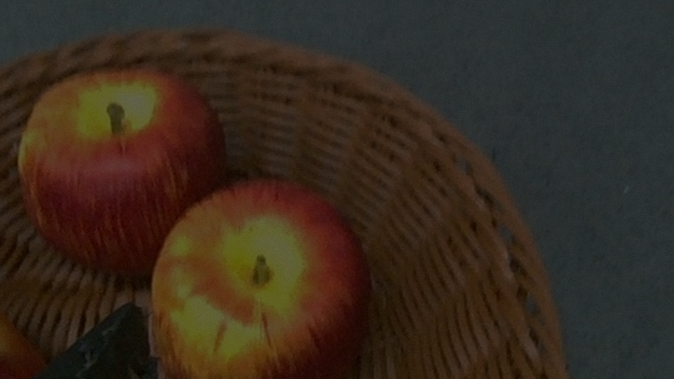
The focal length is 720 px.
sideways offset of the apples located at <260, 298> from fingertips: Left: 4.0 centimeters
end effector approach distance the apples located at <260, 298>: 7.9 centimeters
